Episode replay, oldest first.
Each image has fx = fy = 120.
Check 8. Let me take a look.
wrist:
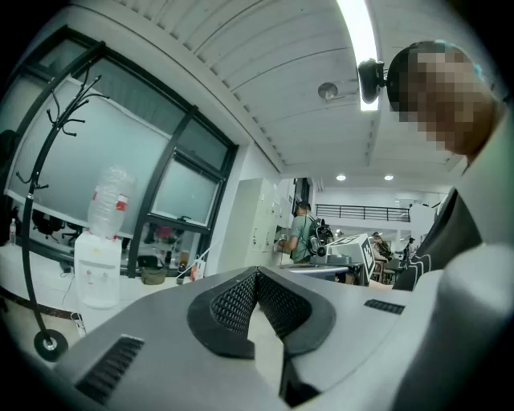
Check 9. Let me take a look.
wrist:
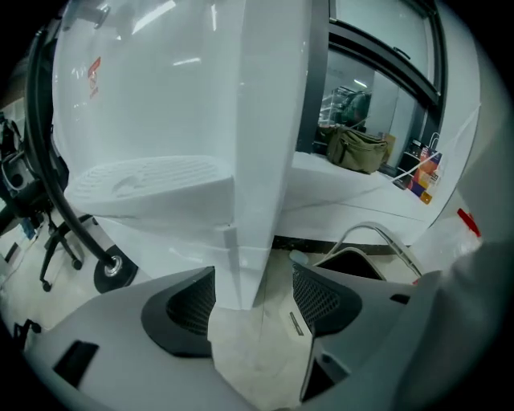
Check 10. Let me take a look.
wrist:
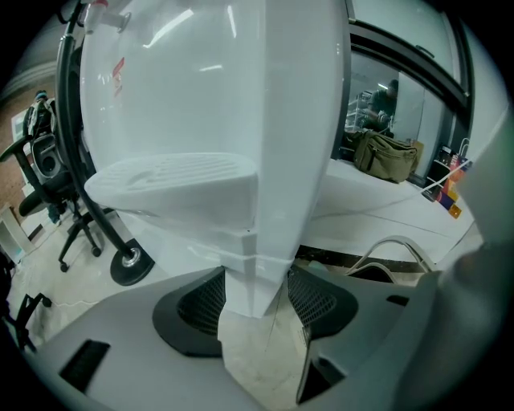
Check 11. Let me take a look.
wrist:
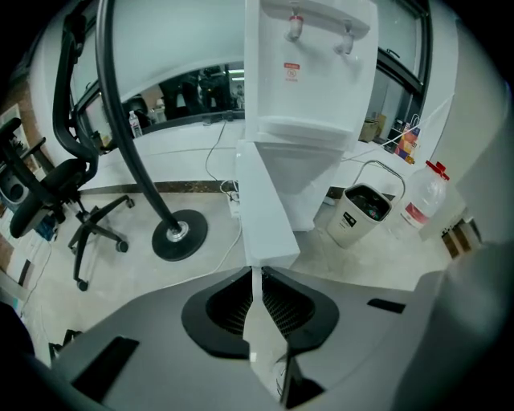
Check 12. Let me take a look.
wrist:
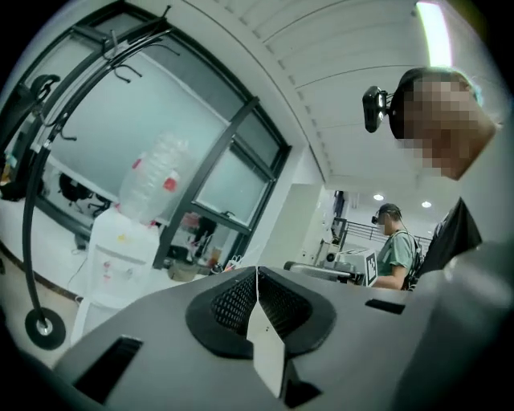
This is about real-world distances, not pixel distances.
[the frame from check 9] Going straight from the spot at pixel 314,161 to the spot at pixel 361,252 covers 0.34 metres.
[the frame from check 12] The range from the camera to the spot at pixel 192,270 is 0.92 metres.
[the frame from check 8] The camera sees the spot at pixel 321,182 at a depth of 5.53 metres.
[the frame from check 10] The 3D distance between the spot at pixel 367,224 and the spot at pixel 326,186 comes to 0.21 metres.
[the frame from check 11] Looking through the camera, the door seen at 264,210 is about 0.12 metres away.
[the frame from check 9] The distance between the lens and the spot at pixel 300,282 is 0.08 metres.
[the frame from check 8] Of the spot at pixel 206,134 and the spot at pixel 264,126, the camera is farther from the spot at pixel 264,126.
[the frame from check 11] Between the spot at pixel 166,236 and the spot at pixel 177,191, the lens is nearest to the spot at pixel 166,236.
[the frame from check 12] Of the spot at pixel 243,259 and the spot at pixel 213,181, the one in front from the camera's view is the spot at pixel 213,181.
